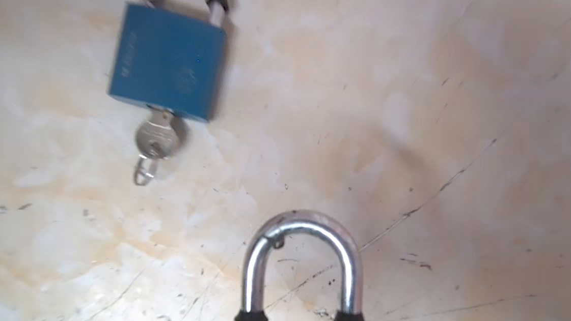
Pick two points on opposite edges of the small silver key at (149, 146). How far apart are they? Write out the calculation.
True span ≈ 1.7 cm
Edges: (136, 146), (175, 147)
Span in pixels = √((175 − 136)² + (147 − 146)²) = 39 px
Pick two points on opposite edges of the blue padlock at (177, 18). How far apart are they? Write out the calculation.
True span ≈ 4.1 cm
Edges: (126, 7), (222, 28)
Span in pixels = √((222 − 126)² + (28 − 7)²) = 98 px
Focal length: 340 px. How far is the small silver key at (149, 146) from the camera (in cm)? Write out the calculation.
Distance = focal length × true span / span in pixels = 340 × 1.7 / 39 = 14.8 cm
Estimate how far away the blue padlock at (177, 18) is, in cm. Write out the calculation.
Distance = focal length × true span / span in pixels = 340 × 4.1 / 98 = 14.2 cm
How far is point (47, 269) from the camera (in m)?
0.162
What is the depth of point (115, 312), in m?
0.163
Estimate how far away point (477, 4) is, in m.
0.166
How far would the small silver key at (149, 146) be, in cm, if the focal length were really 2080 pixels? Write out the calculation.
Distance = focal length × true span / span in pixels = 2080 × 1.7 / 39 = 90.7 cm
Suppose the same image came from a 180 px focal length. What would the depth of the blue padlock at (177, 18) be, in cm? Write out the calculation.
Distance = focal length × true span / span in pixels = 180 × 4.1 / 98 = 7.5 cm
